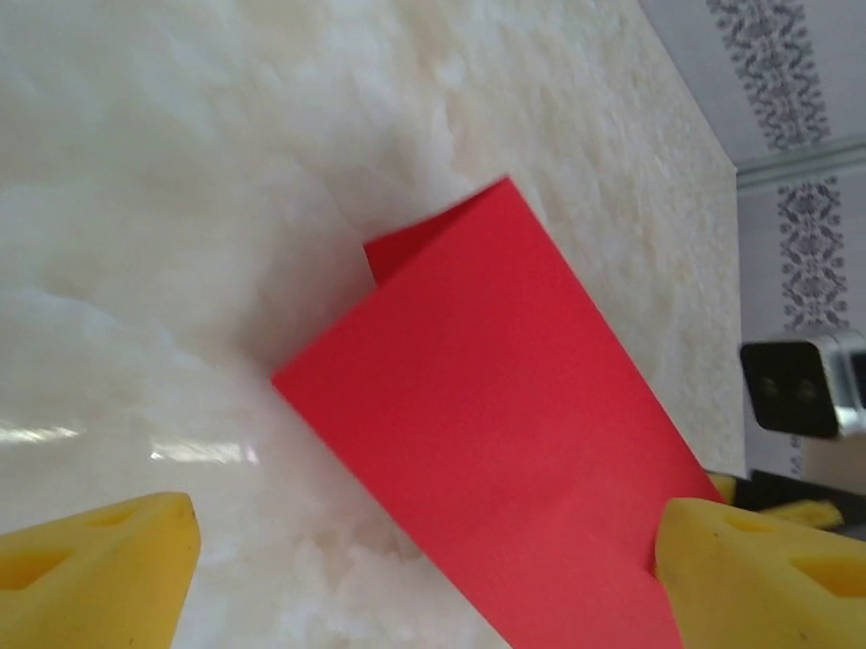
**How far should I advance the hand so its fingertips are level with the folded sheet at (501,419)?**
66 millimeters.

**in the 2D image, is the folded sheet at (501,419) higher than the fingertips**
Yes.

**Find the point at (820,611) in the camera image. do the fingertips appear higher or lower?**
Higher.

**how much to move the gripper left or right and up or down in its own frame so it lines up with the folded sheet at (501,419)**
22 millimeters to the right, then 25 millimeters down.

